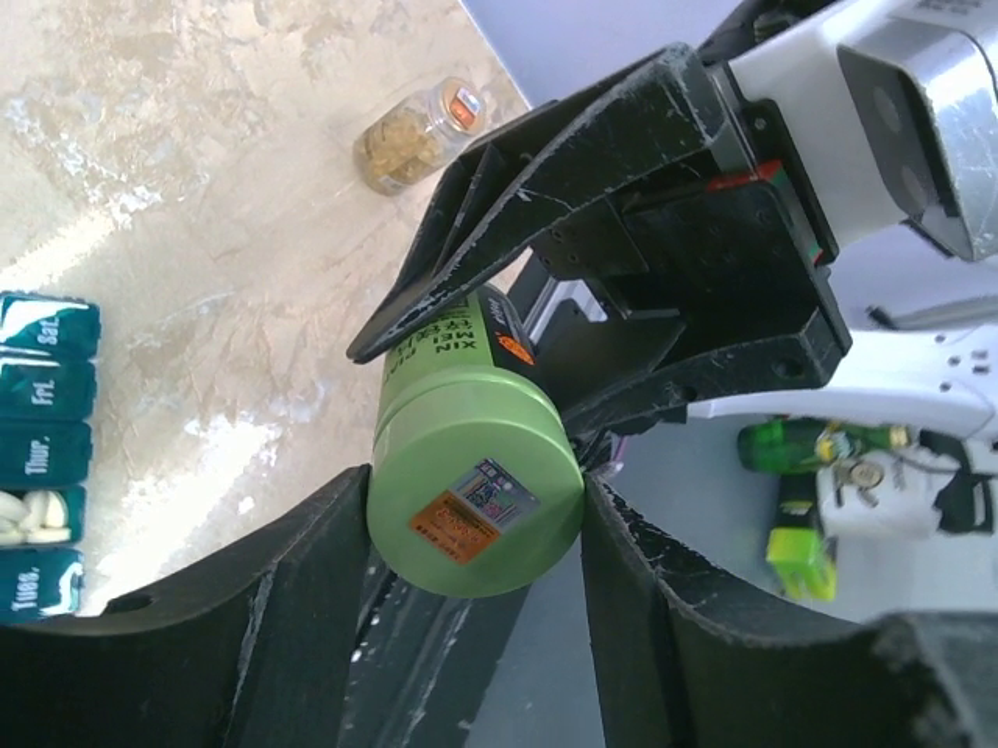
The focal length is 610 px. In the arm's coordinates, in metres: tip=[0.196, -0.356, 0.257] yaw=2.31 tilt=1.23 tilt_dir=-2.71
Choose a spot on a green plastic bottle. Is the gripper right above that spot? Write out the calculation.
Green plastic bottle: at (476, 476)
Spot straight below the gripper: (475, 479)
Offset right in the picture: about -0.011 m
Offset up in the picture: about -0.002 m
Picture right, in the arm's axes = (cos(yaw), sin(yaw)) = (cos(2.31), sin(2.31)) = (-0.674, 0.739)
Picture up, in the arm's axes = (-sin(yaw), cos(yaw)) = (-0.739, -0.674)
Move = offset right * picture right + offset up * picture up = -0.011 * (-0.674, 0.739) + (-0.002) * (-0.739, -0.674) = (0.009, -0.007) m
Target = tip + move = (0.196, -0.356) + (0.009, -0.007) = (0.205, -0.363) m
Distance to move = sqrt(0.009^2 + (-0.007)^2) = 0.011 m
Lined up (within 0.02 m)? 0.011 < 0.02, so yes
